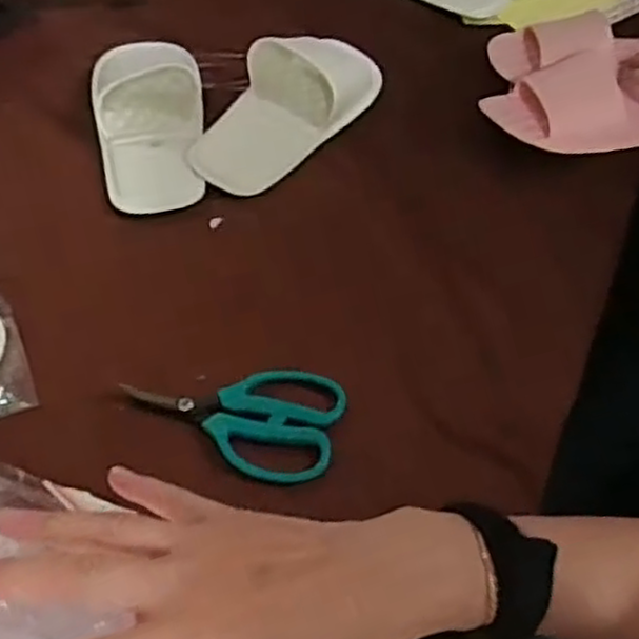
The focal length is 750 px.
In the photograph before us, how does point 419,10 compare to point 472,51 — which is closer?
point 472,51

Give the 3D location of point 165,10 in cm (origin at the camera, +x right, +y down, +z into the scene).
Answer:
(-15.9, -33.3, 84.7)

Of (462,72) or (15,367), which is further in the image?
(462,72)

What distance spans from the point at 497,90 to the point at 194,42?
0.32 meters

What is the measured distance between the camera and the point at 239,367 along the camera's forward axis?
538 millimetres

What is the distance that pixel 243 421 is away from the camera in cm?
50.3

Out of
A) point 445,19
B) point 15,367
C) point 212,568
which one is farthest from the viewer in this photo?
point 445,19

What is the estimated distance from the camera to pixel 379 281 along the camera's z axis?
0.57m

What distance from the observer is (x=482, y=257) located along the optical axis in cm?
56.8

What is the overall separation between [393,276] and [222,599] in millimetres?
325

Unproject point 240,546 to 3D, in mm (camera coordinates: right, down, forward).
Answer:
(-30, 94, 311)

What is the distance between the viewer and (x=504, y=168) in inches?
24.40

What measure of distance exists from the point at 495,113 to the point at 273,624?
0.54m

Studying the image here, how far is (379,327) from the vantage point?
0.54 meters

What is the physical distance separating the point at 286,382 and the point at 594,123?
0.38 m

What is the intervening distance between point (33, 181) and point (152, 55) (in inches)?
7.25

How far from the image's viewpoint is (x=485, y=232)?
1.910ft

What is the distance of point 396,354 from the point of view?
1.734 feet

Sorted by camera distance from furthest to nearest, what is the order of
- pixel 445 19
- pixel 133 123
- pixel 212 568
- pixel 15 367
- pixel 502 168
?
pixel 445 19 > pixel 133 123 > pixel 502 168 > pixel 15 367 > pixel 212 568

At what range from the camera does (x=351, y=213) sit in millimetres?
617

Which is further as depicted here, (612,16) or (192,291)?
(612,16)

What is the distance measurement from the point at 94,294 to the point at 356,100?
0.30 metres

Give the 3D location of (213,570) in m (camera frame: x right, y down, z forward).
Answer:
(-0.040, 0.100, 0.302)
